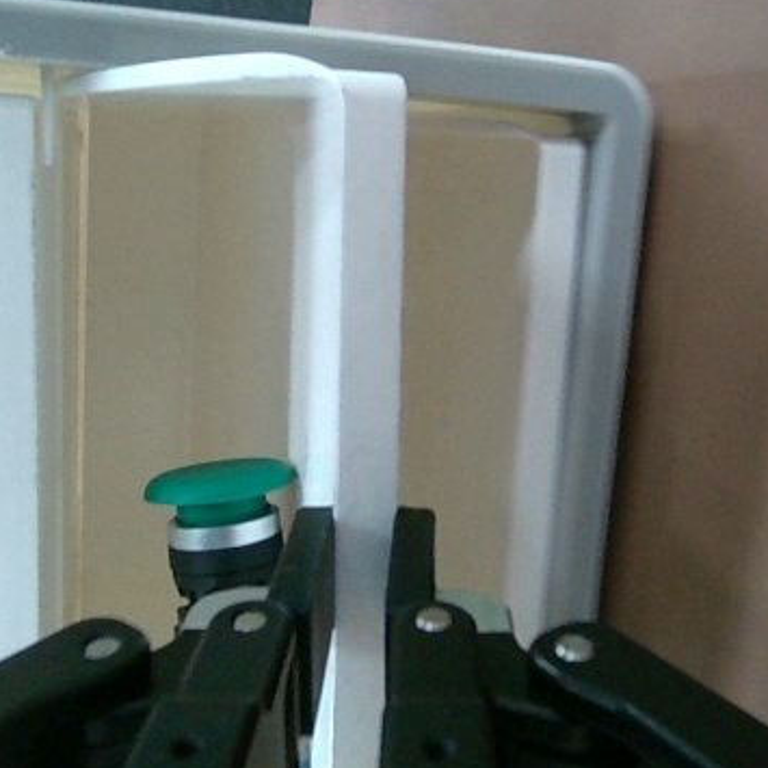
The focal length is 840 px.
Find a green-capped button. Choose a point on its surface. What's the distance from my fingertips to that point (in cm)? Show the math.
Where the fingertips would meet: pixel (363, 588), depth ≈ 16.4 cm
Green-capped button: pixel (208, 494), depth ≈ 16.1 cm
Forward = object depth - fingertip depth = 16.1 - 16.4 = -0.3 cm
Right of the fingertips ≈ -2.9 cm
Down from the fingertips ≈ -1.9 cm
Straight-line distance = sqrt(forward^2 + right^2 + down^2) = sqrt((-0.3)^2 + (-2.9)^2 + (-1.9)^2) = 3.5 cm
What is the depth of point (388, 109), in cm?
14.2
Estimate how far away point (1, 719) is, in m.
0.095
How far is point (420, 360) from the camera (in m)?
0.230
